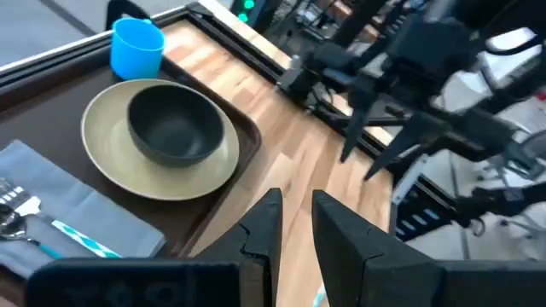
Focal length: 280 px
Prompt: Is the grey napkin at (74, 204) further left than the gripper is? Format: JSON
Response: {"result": true}

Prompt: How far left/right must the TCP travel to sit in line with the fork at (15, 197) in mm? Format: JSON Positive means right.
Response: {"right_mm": -330}

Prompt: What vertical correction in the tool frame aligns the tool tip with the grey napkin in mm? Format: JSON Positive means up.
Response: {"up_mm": -130}

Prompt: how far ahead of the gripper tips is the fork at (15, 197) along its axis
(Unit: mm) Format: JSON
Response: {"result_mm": 202}

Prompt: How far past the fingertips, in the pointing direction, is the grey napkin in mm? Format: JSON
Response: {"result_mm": 222}

